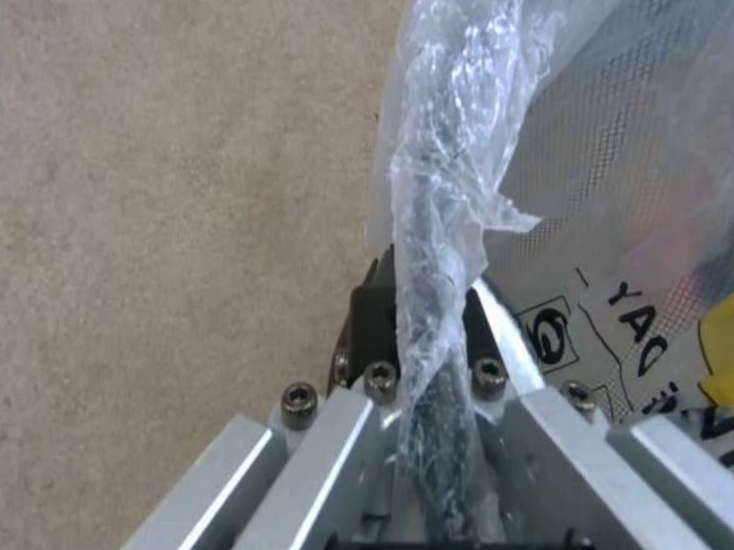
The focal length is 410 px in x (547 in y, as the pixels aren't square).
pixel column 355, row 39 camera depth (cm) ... 51.5
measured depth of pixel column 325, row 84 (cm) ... 48.2
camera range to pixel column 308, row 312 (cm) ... 38.9
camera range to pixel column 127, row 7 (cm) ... 47.4
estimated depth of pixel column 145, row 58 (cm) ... 44.8
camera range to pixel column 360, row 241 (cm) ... 42.3
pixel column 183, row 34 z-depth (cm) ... 47.0
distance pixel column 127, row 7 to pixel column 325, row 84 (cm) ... 23.9
